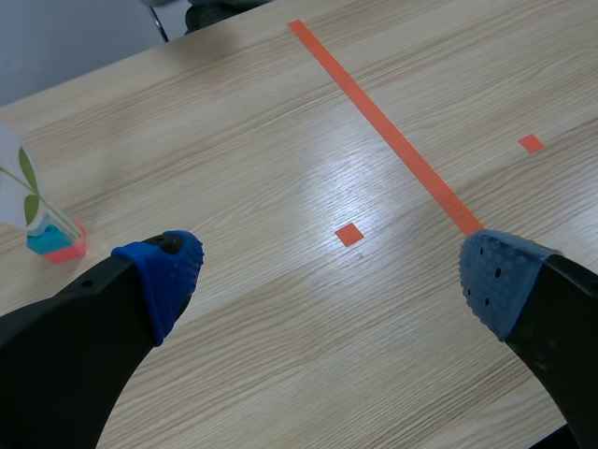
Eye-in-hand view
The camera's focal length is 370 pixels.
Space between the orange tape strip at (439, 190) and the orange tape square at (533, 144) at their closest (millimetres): 96
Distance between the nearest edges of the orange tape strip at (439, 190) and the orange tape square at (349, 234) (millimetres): 81
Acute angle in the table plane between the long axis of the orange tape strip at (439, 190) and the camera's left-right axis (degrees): 63
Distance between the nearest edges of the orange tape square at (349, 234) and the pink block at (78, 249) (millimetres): 249
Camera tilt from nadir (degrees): 28
